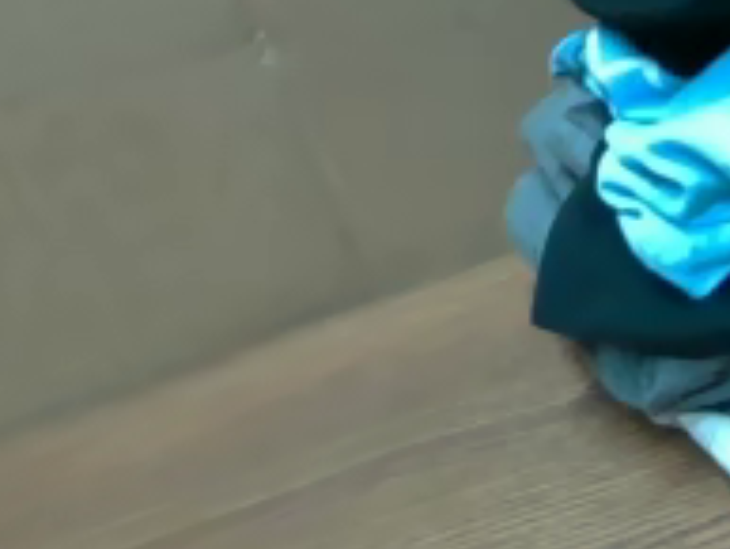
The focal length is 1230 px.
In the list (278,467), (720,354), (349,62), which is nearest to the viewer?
(720,354)

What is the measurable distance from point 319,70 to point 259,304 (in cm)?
13.7

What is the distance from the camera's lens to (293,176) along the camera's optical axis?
2.123ft

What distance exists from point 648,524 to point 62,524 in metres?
0.300

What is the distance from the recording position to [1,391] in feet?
2.316

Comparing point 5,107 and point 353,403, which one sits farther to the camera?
point 5,107

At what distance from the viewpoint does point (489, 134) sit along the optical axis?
2.076 ft

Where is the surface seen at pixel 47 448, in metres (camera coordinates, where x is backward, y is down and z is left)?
(-0.668, 0.094, 0.169)

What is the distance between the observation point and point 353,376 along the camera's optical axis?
0.591 meters

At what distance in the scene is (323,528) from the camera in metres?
0.483

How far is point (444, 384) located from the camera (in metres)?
0.544

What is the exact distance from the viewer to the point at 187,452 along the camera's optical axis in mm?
596

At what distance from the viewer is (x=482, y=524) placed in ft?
1.446

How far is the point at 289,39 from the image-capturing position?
61.7 centimetres

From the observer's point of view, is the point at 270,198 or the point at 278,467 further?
the point at 270,198

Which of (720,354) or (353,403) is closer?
(720,354)

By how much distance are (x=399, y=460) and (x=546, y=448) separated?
6.8cm

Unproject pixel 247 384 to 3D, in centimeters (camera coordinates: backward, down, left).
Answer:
(-63.3, 5.6, 5.9)

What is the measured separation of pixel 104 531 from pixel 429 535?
17.8 centimetres

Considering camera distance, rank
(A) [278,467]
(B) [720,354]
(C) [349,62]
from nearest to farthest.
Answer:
(B) [720,354] → (A) [278,467] → (C) [349,62]

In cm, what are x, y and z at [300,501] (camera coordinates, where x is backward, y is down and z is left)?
(-50.8, 9.4, 2.6)

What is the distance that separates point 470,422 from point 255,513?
3.86 inches

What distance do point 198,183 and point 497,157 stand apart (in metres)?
0.157
